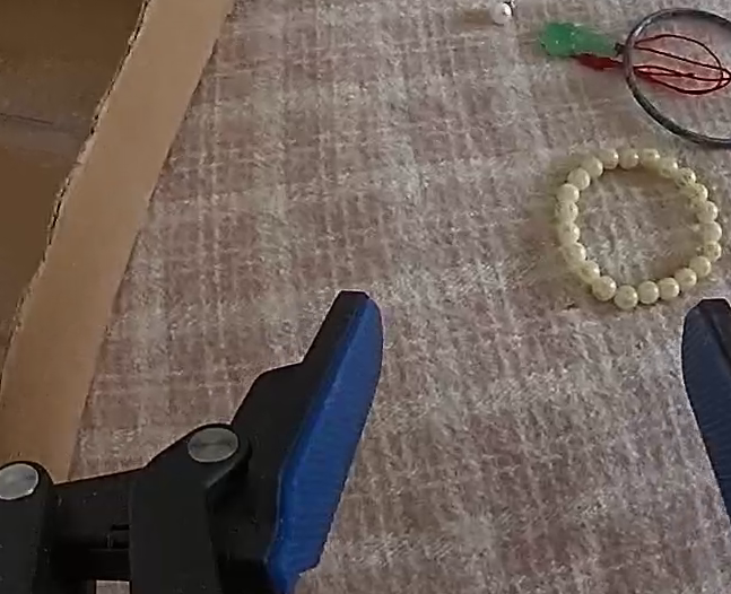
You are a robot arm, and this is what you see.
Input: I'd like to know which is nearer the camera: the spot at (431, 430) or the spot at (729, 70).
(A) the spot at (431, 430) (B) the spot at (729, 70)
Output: A
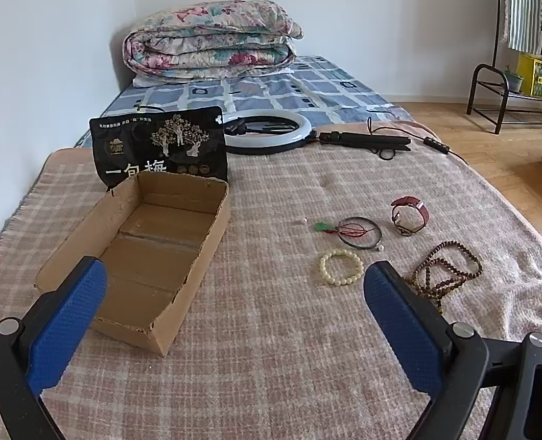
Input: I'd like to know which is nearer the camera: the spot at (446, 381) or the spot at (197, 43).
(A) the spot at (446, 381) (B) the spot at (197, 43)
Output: A
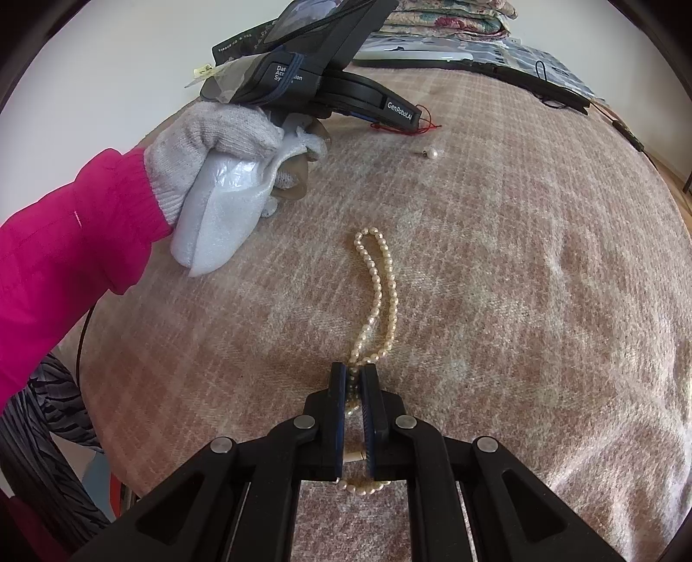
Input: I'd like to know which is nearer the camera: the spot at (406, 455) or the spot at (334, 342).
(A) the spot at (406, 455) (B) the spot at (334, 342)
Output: A
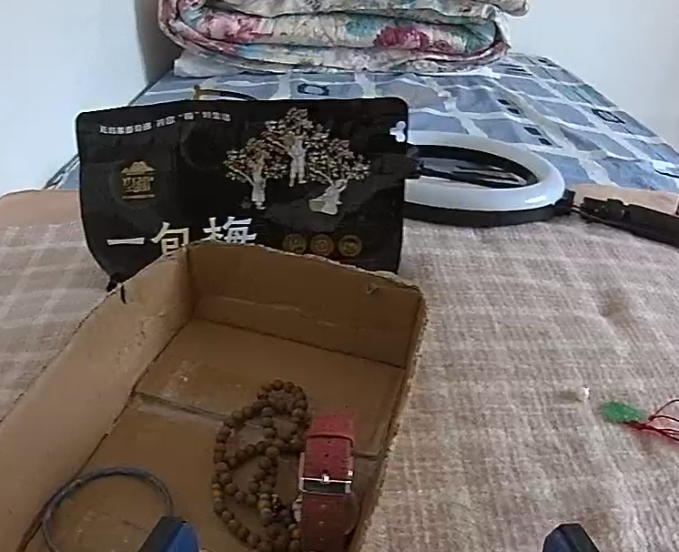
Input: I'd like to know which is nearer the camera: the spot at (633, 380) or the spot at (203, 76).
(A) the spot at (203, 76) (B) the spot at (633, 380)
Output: B
